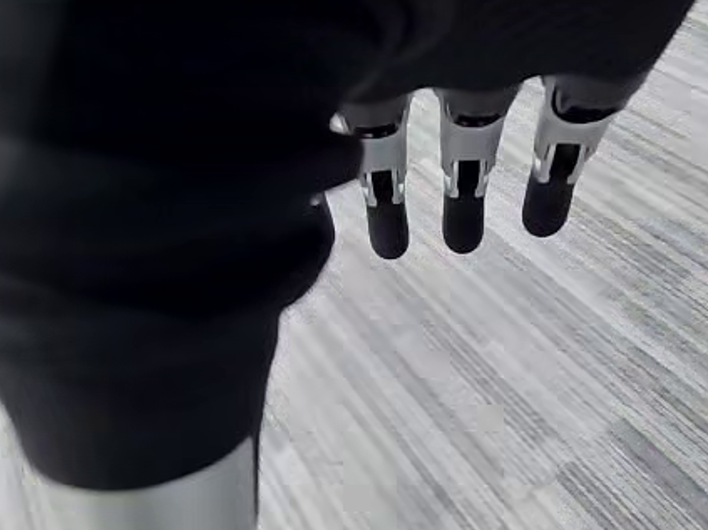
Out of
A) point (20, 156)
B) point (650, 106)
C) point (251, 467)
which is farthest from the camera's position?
point (650, 106)

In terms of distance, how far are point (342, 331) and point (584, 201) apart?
1.157 feet

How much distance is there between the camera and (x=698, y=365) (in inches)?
20.58

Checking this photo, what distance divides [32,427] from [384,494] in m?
0.547

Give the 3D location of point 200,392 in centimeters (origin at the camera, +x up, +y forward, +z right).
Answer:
(-1.5, 6.2, -1.8)

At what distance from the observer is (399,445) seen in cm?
57.8

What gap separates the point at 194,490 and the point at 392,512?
53.1 cm

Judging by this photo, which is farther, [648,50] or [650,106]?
[650,106]

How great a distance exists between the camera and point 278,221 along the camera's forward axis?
0.064 metres

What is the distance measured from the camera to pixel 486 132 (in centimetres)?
15.3

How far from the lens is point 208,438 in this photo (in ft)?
0.214

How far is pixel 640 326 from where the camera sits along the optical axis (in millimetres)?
565

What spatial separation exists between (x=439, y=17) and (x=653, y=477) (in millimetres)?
546

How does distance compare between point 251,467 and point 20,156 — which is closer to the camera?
point 20,156

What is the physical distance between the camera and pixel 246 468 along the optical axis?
7.3 cm

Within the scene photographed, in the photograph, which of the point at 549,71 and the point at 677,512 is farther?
the point at 677,512

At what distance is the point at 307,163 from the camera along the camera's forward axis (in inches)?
2.53

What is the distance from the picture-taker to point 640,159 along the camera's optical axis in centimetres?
68.6

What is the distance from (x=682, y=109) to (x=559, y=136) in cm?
70.3

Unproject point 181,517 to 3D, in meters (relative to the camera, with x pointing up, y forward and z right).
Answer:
(-0.032, 0.066, -0.022)

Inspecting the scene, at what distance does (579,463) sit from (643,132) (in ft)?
1.479

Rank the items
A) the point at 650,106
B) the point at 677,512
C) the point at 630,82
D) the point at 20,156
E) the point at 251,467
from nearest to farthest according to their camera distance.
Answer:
1. the point at 20,156
2. the point at 251,467
3. the point at 630,82
4. the point at 677,512
5. the point at 650,106

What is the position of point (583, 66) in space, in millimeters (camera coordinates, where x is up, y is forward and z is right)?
(32, 90, 38)
